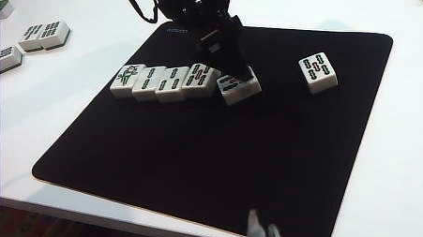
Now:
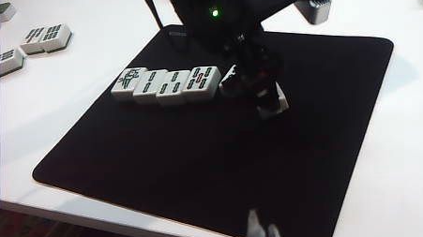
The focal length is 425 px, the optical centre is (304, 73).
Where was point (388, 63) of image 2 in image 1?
[388, 58]
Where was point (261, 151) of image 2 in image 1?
[260, 147]
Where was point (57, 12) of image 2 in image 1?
[55, 9]
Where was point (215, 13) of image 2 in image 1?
moved
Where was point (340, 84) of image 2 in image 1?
[340, 80]
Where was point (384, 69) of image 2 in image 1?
[383, 64]
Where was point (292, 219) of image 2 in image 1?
[291, 215]
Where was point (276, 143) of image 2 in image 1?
[275, 139]
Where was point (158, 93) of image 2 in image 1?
[158, 89]
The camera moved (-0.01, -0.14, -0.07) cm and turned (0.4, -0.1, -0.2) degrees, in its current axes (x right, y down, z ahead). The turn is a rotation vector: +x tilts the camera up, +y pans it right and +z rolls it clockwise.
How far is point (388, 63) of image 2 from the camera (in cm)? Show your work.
In image 1: (388, 58)
Lens distortion: small
Without the rotation = (388, 58) rotated by (-0.4, 0.1, 0.2) degrees = (389, 61)
Shift in y = 61 - 63 = -2 px, too small to triangulate
Estimated depth ≈ 50.5 cm
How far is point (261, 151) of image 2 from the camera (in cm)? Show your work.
In image 1: (260, 147)
Lens distortion: small
Without the rotation = (260, 147) rotated by (-0.4, 0.1, 0.2) degrees = (260, 150)
Shift in x = 260 - 261 = -1 px, too small to triangulate
Estimated depth ≈ 44.4 cm
